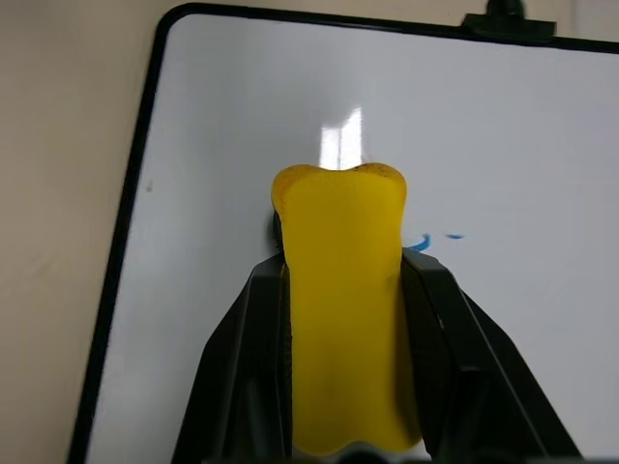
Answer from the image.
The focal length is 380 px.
Q1. Find the depth of the short blue stroke at (427, 241).
A1. 0.123 m

Q2. Distance between the short blue stroke at (427, 241) and the eraser at (344, 319) please
A2. 0.052 m

Q3. Determine whether the spot at pixel (235, 268) is positioned farther from the camera than the eraser at (344, 319). (yes/no)
A3. yes

Q4. Is the spot at pixel (179, 242) more remote from the camera than the spot at pixel (348, 196)? (yes/no)
A4. yes

Q5. How much distance separates the camera from the spot at pixel (130, 315)?
A5. 0.114 m

Q6. Tell me the distance between the camera and the spot at pixel (361, 435).
A6. 0.078 m

Q7. Length of the straight line joining the spot at pixel (361, 435) and the spot at pixel (235, 268)?
A7. 0.060 m

Q8. Need to know the nearer one: the spot at pixel (342, 281) or the spot at pixel (14, 280).
A8. the spot at pixel (342, 281)

